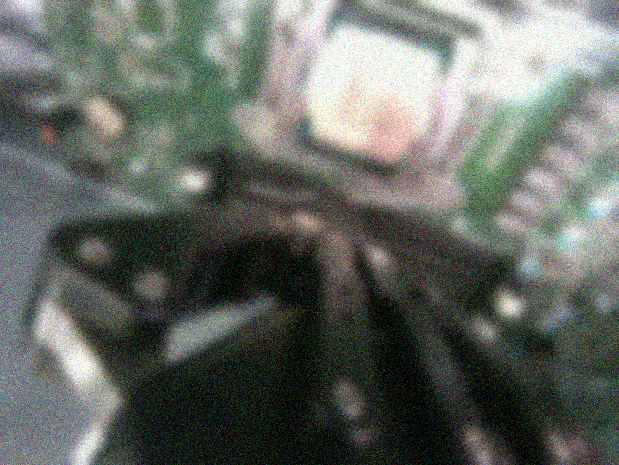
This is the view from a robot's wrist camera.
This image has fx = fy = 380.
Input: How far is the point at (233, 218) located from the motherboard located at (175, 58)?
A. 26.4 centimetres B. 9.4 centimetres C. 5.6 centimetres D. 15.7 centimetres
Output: B
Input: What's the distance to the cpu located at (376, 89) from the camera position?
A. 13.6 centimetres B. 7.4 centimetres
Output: A
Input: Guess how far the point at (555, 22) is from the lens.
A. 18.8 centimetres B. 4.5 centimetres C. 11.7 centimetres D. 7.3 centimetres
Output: C
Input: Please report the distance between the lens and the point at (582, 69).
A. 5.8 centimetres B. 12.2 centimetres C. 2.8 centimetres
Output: B
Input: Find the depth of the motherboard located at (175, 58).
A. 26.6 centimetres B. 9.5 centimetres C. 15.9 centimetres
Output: C
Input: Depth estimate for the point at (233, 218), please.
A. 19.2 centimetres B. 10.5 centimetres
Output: B
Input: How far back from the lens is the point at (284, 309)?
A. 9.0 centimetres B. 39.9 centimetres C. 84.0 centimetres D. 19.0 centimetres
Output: A
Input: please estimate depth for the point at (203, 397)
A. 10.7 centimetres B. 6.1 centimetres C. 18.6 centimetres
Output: B
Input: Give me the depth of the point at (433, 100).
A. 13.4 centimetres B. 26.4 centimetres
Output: A
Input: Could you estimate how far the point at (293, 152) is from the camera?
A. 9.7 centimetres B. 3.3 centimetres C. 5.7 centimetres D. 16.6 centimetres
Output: D
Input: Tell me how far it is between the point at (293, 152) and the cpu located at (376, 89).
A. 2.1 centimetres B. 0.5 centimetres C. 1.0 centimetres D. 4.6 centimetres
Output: D
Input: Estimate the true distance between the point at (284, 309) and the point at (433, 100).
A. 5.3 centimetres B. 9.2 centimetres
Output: B
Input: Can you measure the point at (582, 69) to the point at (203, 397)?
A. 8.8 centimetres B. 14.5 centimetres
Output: B
